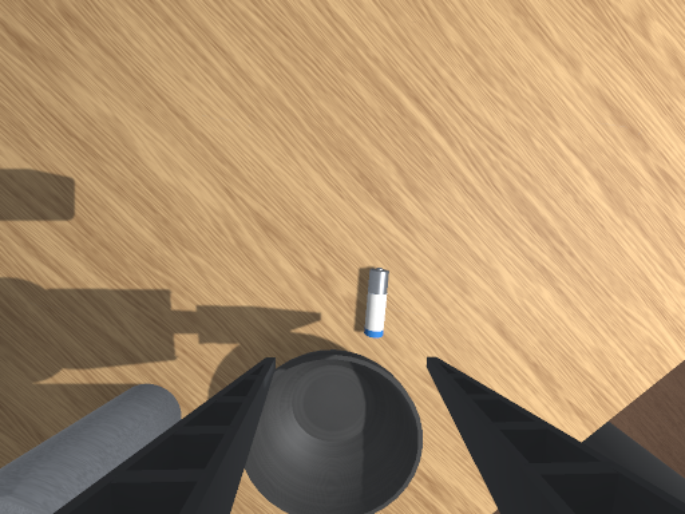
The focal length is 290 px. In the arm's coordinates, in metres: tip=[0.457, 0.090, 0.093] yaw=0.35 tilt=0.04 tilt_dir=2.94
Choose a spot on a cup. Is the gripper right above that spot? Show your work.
Cup: at (86, 450)
Going straight down, the gripper lands at: (348, 312)
Gap right in the picture ≈ -0.147 m
Gap up in the picture ≈ -0.057 m
Picture right, in the arm's axes = (cos(yaw), sin(yaw)) = (cos(0.35), sin(0.35)) = (0.939, 0.343)
Picture up, in the arm's axes = (-sin(yaw), cos(yaw)) = (-0.343, 0.939)
Move = gap right × picture right + gap up × picture up = -0.147 × (0.939, 0.343) + (-0.057) × (-0.343, 0.939) = (-0.118, -0.104) m
Goal = tip + move = (0.457, 0.090) + (-0.118, -0.104) = (0.339, -0.014) m
Length of the move = √((-0.118)² + (-0.104)²) = 0.157 m
Lined up (within 0.02 m)? 0.157 ≥ 0.02, so no
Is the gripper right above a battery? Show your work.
Battery: at (376, 303)
Going straight down, the gripper lands at: (348, 312)
Gap right in the picture ≈ 0.020 m
Gap up in the picture ≈ 0.012 m
Picture right, in the arm's axes = (cos(yaw), sin(yaw)) = (cos(0.35), sin(0.35)) = (0.939, 0.343)
Picture up, in the arm's axes = (-sin(yaw), cos(yaw)) = (-0.343, 0.939)
Move = gap right × picture right + gap up × picture up = 0.020 × (0.939, 0.343) + 0.012 × (-0.343, 0.939) = (0.015, 0.018) m
Goal = tip + move = (0.457, 0.090) + (0.015, 0.018) = (0.472, 0.108) m
Length of the move = √(0.015² + 0.018²) = 0.023 m
Lined up (within 0.02 m)? 0.023 ≥ 0.02, so no
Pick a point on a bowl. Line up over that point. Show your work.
Bowl: at (335, 437)
Going straight down, the gripper lands at: (348, 312)
Gap right in the picture ≈ -0.010 m
Gap up in the picture ≈ -0.103 m
Picture right, in the arm's axes = (cos(yaw), sin(yaw)) = (cos(0.35), sin(0.35)) = (0.939, 0.343)
Picture up, in the arm's axes = (-sin(yaw), cos(yaw)) = (-0.343, 0.939)
Move = gap right × picture right + gap up × picture up = -0.010 × (0.939, 0.343) + (-0.103) × (-0.343, 0.939) = (0.026, -0.100) m
Goal = tip + move = (0.457, 0.090) + (0.026, -0.100) = (0.483, -0.010) m
Length of the move = √(0.026² + (-0.100)²) = 0.103 m
Lined up to begin with (within 0.02 m)? 0.103 ≥ 0.02, so no
